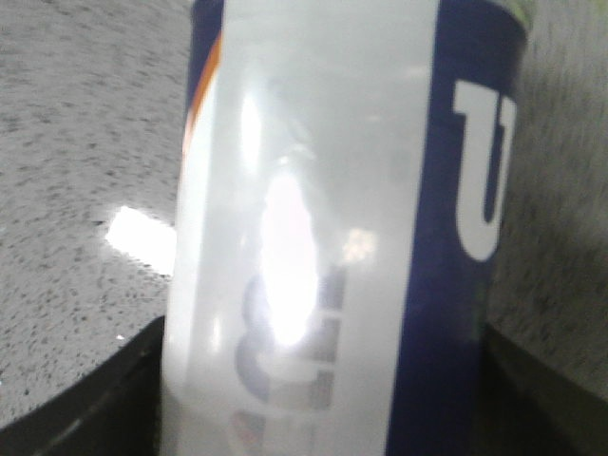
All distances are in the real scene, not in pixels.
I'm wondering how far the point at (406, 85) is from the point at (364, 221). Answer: It comes to 0.023 m.
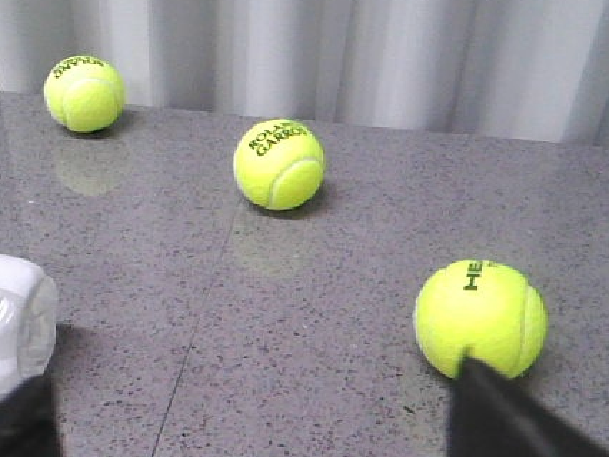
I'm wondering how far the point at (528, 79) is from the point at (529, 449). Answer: It comes to 0.629 m.
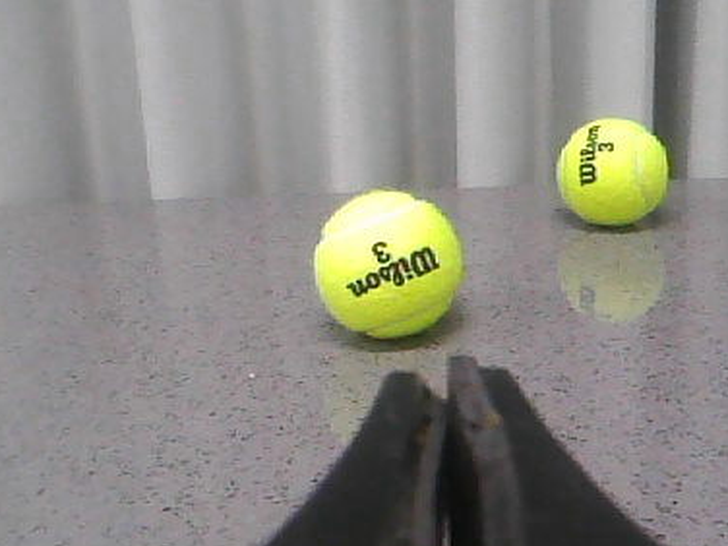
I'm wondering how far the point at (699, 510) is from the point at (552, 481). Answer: It comes to 0.235 m.
